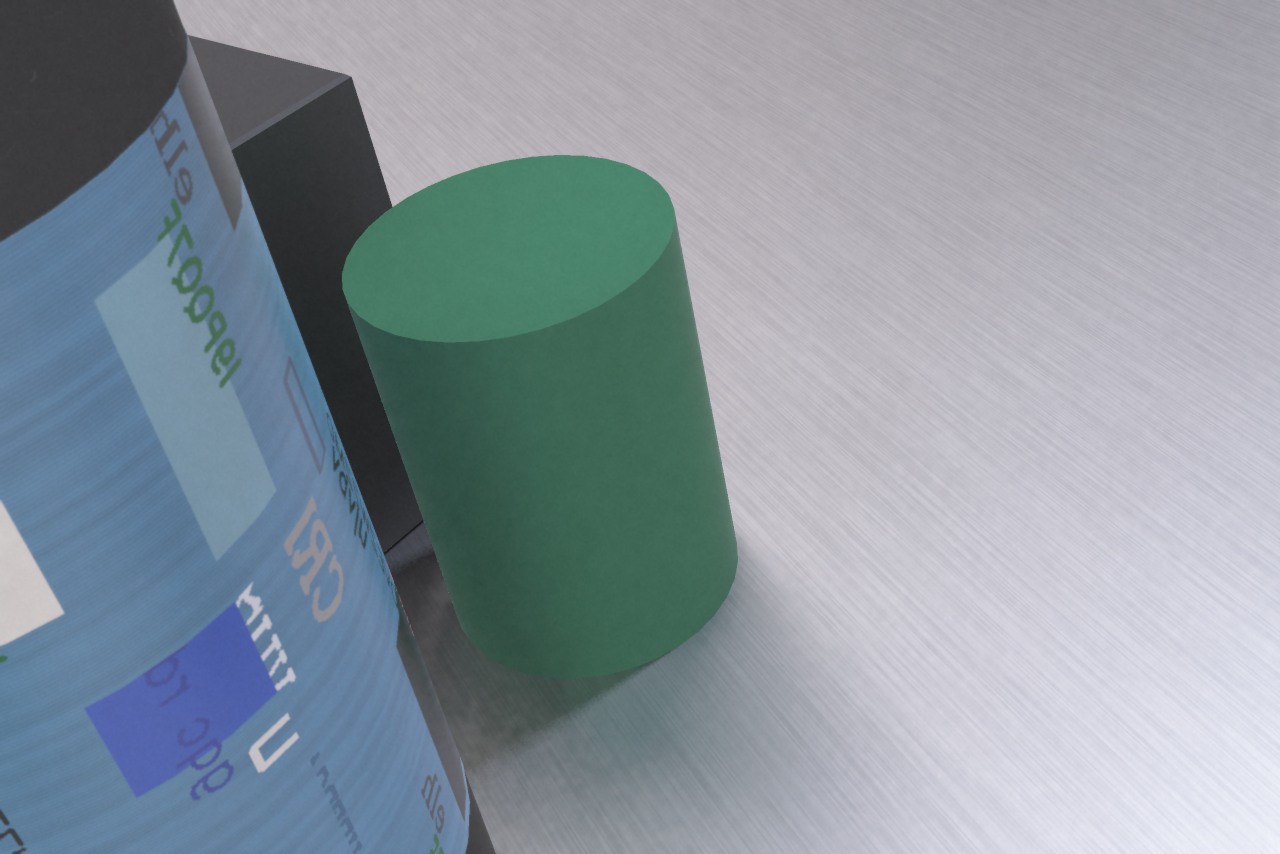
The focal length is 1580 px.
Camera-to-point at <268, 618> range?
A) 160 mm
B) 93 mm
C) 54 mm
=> A) 160 mm
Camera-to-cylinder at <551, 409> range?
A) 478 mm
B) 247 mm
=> B) 247 mm
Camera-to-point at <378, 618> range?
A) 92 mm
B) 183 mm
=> B) 183 mm
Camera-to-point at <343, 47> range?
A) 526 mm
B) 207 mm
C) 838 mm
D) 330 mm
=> A) 526 mm
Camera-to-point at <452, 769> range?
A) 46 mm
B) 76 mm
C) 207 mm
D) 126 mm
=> C) 207 mm
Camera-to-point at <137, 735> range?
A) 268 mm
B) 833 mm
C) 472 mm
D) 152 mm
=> D) 152 mm
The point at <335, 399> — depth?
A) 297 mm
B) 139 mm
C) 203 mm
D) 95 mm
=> A) 297 mm
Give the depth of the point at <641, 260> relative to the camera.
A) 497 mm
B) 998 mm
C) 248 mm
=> C) 248 mm
